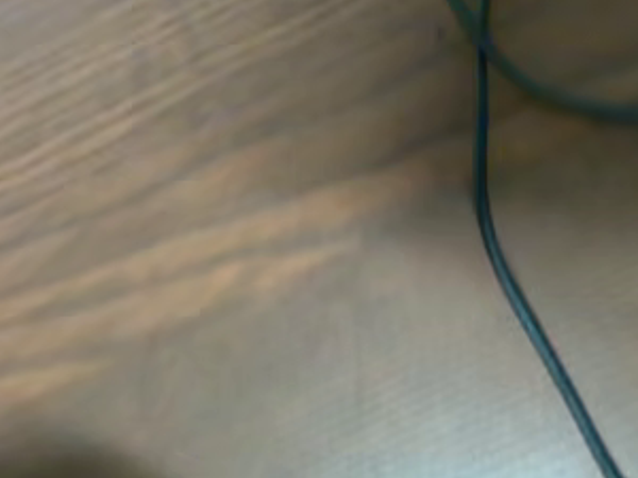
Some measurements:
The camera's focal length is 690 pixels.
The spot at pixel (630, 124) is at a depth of 0.229 metres.
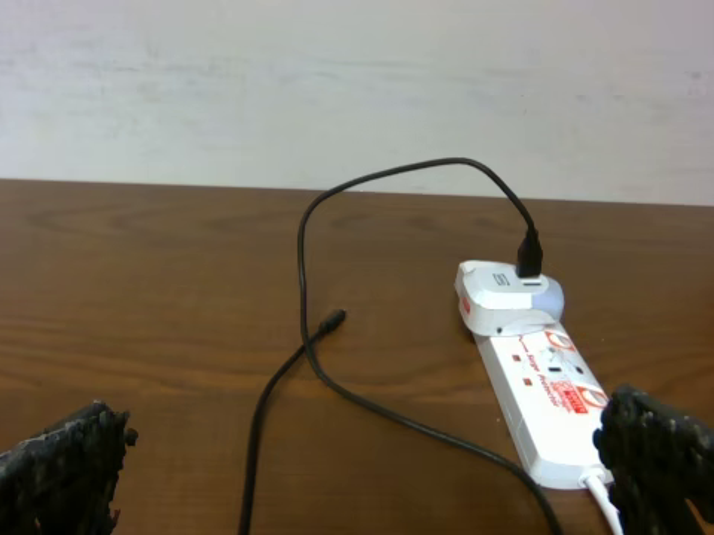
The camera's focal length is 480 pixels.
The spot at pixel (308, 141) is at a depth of 0.581 metres.
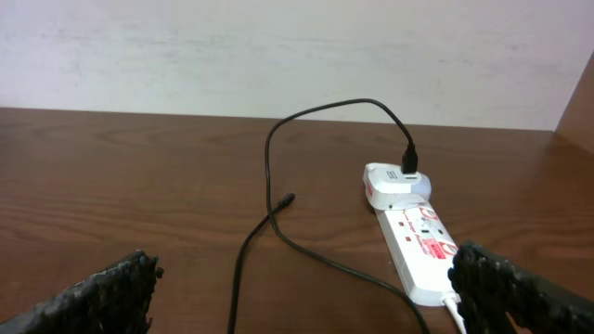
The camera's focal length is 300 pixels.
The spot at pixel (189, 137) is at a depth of 0.523 metres.
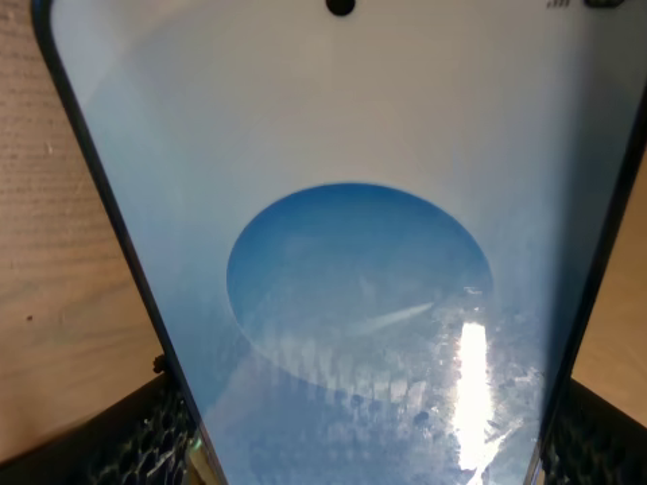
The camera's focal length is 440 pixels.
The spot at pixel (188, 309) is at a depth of 0.085 metres.
